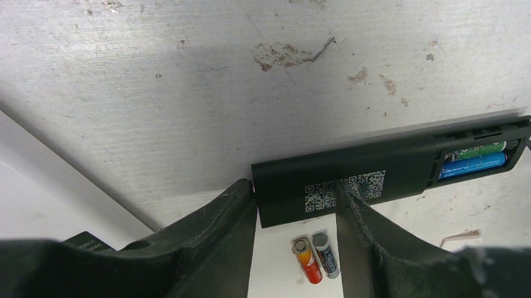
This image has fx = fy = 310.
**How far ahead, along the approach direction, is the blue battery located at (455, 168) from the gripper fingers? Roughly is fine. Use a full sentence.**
Measured along the approach axis, the fingertips are short of the blue battery located at (455, 168) by 2 cm.

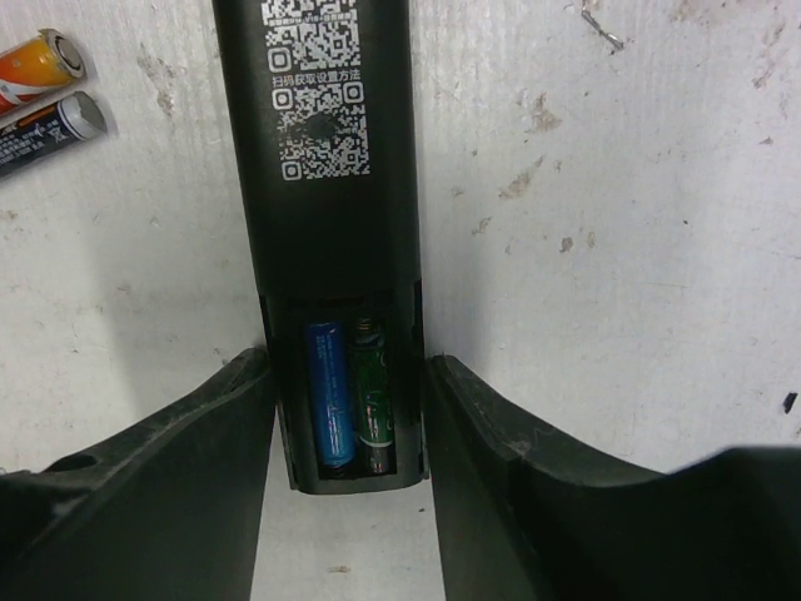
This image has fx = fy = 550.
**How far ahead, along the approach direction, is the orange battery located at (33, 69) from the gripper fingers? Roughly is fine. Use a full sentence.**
Measured along the approach axis, the fingertips are short of the orange battery located at (33, 69) by 3 cm.

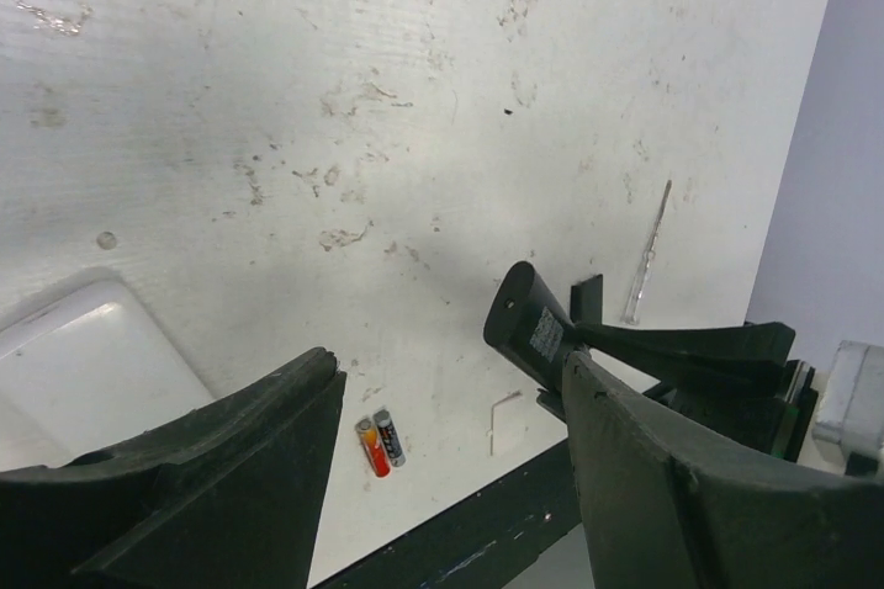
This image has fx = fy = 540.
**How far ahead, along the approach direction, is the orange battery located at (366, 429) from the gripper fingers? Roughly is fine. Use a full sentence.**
Measured along the approach axis, the fingertips are short of the orange battery located at (366, 429) by 6 cm.

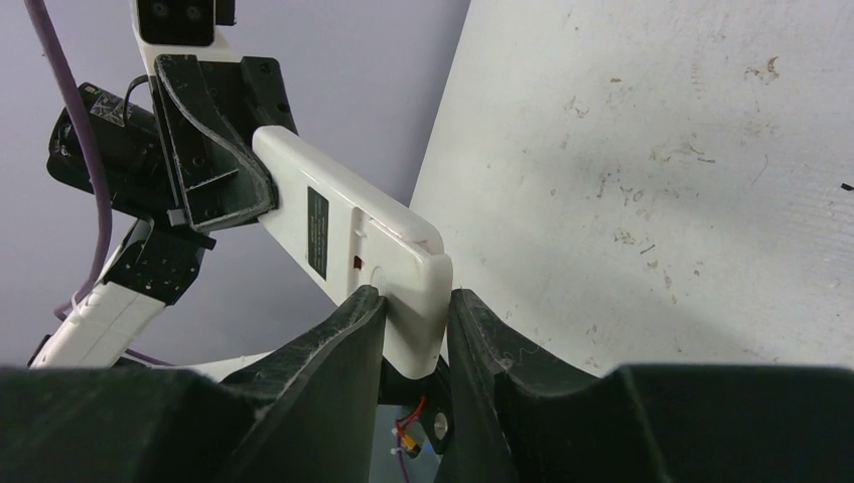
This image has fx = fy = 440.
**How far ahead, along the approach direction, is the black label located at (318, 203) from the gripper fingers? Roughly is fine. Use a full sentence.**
Measured along the approach axis, the fingertips are short of the black label located at (318, 203) by 4 cm.

